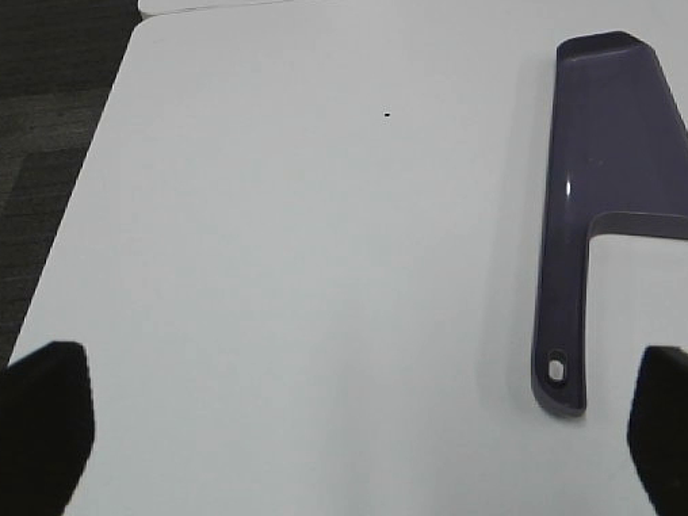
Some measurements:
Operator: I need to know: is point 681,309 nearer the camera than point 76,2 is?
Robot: yes
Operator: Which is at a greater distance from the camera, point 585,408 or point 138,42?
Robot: point 138,42
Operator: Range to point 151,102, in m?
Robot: 0.594 m
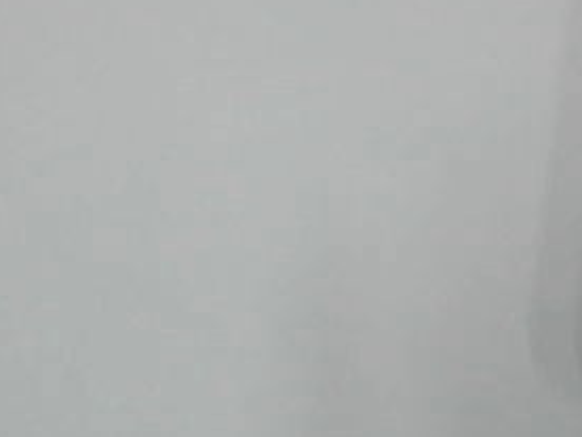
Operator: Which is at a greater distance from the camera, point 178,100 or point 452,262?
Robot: point 178,100
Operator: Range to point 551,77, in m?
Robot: 0.459 m
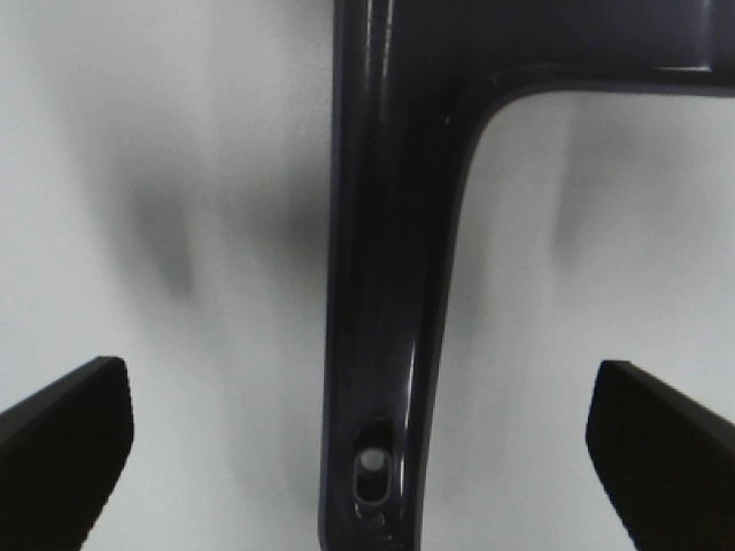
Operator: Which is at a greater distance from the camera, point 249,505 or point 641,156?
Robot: point 249,505
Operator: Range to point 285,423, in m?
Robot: 0.177 m
